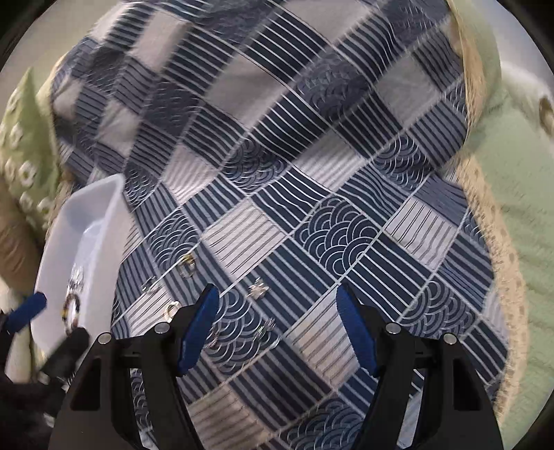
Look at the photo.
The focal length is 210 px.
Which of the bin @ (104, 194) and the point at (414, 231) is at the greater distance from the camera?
The bin @ (104, 194)
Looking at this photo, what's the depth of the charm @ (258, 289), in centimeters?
21.2 cm
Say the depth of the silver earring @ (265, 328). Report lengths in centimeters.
19.2 cm
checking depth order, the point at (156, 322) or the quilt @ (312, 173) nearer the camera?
The point at (156, 322)
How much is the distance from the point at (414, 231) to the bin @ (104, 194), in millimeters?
442 mm
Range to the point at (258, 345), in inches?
7.2 in
